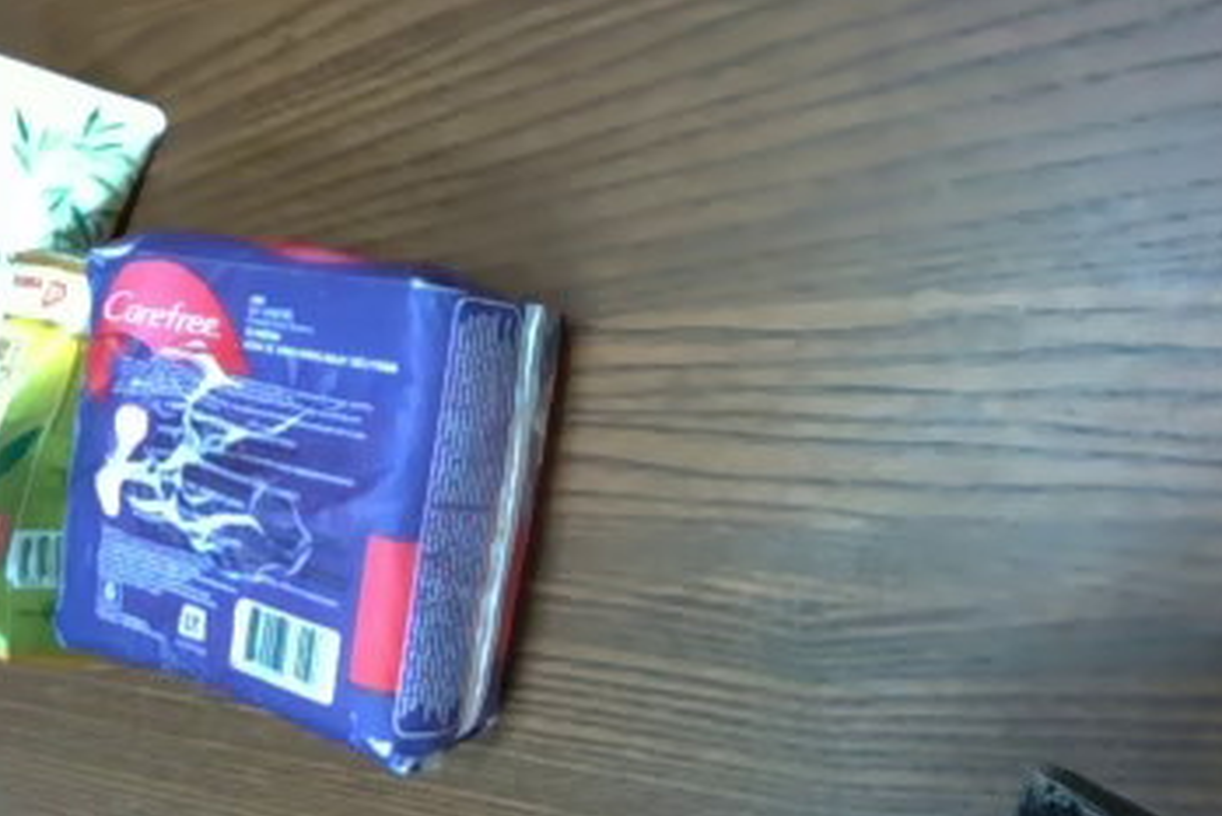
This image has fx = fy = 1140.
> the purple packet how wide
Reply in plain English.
Side to side, the width of the purple packet is about 13.4 centimetres.
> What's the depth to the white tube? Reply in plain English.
The camera sees the white tube at a depth of 37.6 centimetres.
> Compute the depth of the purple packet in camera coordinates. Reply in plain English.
From the lens, the purple packet is about 28.4 centimetres away.
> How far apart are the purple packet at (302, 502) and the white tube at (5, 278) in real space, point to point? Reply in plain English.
distance from the purple packet to the white tube is roughly 15.9 centimetres
